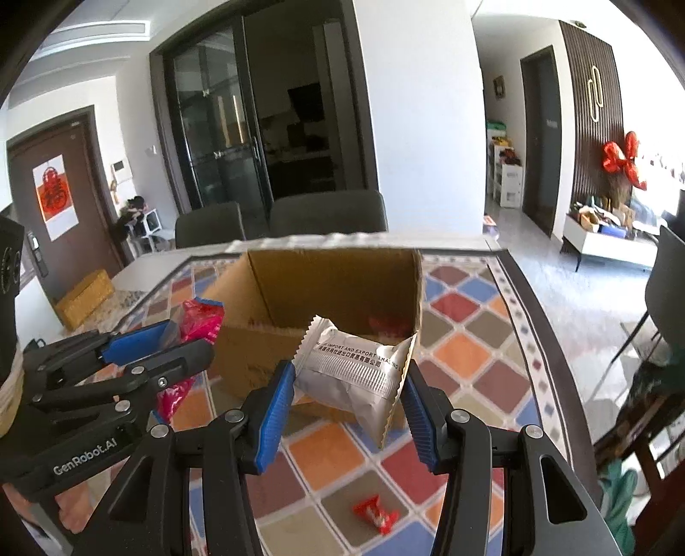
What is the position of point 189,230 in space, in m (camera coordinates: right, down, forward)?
(-0.660, -0.269, 0.950)

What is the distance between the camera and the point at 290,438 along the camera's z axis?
271 mm

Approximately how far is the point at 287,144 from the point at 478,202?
293.6 centimetres

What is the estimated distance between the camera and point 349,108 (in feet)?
4.063

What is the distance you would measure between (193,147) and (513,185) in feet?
11.589

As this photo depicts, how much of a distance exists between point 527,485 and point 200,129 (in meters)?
2.154

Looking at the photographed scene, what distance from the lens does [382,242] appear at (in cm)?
67.0

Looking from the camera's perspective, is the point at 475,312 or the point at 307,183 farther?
the point at 307,183

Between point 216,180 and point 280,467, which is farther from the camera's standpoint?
point 216,180

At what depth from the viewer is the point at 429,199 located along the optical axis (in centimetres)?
133.2

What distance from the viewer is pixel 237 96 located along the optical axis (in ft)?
4.073

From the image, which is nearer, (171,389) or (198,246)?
(171,389)

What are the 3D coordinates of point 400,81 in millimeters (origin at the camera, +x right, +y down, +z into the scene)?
(270, -1062, 973)

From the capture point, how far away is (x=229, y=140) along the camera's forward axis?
144.9 centimetres

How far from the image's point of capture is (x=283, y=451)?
0.256 metres

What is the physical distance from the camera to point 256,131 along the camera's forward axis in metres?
1.362

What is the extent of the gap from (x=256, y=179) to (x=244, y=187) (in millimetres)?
130

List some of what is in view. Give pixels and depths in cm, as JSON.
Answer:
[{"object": "silver packet", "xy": [358, 372], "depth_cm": 10.4}]
